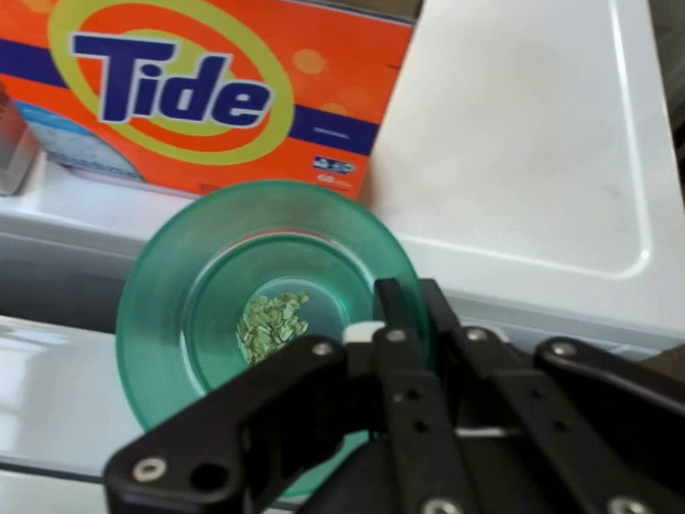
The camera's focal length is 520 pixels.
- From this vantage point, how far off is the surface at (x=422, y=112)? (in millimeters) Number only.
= 454
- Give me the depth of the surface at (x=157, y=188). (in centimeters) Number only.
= 37.0
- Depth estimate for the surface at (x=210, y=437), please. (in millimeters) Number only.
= 90
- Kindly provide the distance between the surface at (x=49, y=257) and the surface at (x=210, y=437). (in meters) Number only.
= 0.379
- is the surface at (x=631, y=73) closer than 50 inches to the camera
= yep
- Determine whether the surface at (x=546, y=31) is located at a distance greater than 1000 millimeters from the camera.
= nope
